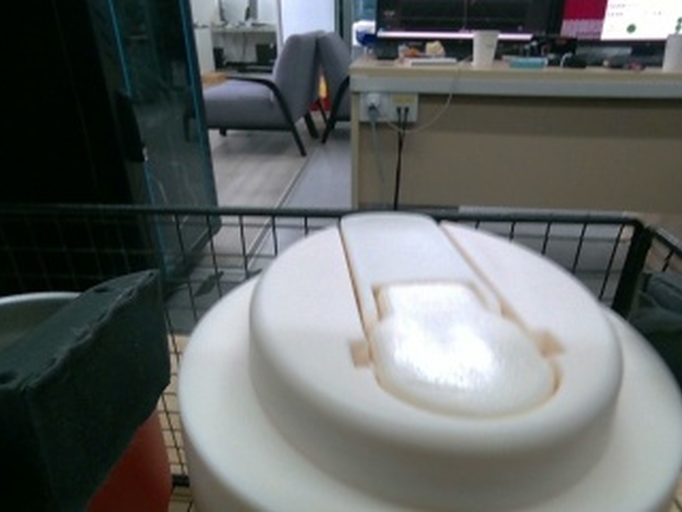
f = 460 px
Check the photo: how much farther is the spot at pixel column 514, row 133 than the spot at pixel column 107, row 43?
Roughly 0.6 feet.
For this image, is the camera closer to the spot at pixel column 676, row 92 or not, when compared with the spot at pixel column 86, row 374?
Nope.
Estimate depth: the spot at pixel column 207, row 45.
Roughly 13.6 feet.
